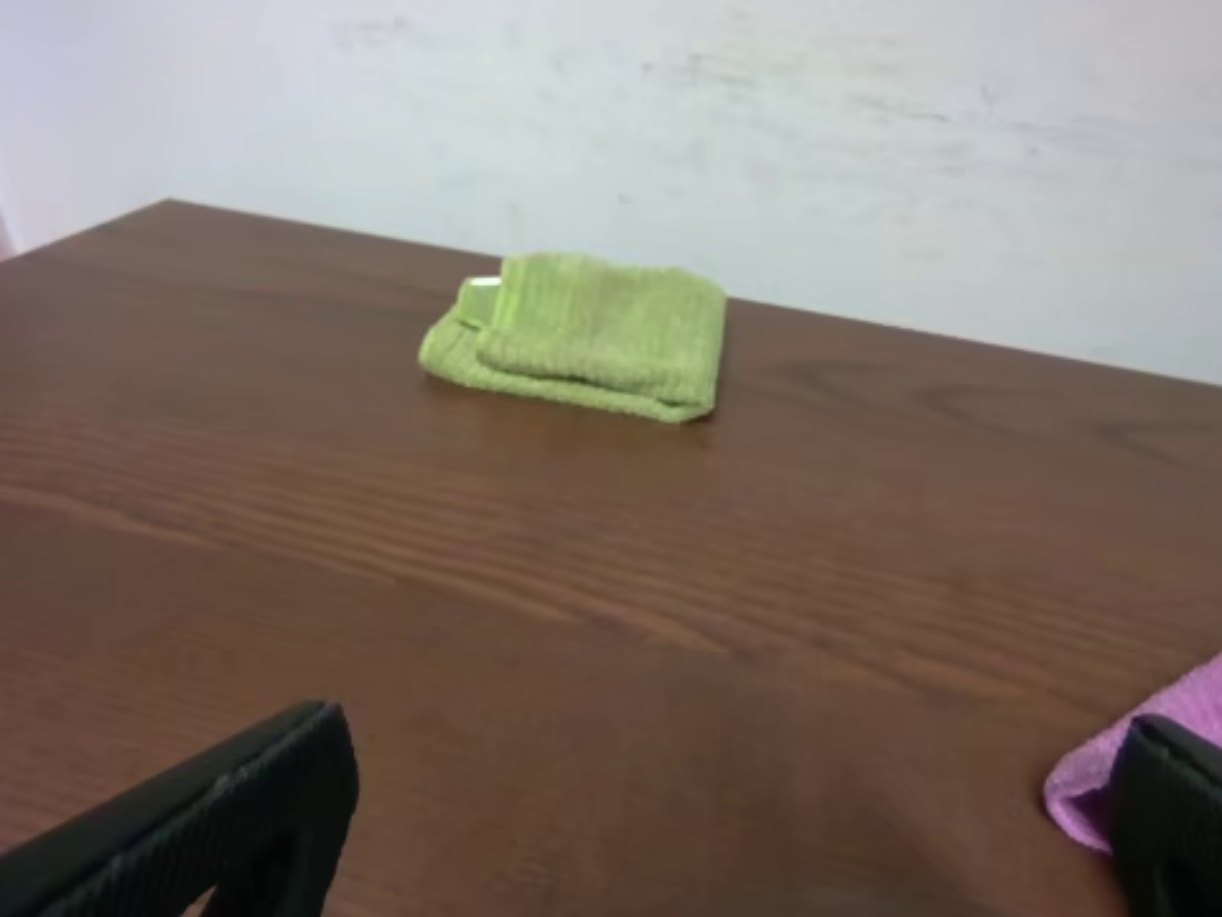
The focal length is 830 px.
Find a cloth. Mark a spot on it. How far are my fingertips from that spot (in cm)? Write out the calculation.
Where the fingertips would meet: at (719, 752), depth ≈ 9.5 cm
Cloth: at (586, 332), depth ≈ 48.1 cm
Forward = object depth − fingertip depth = 48.1 − 9.5 = 38.6 cm
Right of the fingertips ≈ -8.1 cm
Down from the fingertips ≈ -10.7 cm
Distance = √(forward² + right² + down²) = √(38.6² + (-8.1)² + (-10.7)²) = 40.9 cm
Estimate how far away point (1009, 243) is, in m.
0.588
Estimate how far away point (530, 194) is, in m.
0.621
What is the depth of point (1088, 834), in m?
0.277
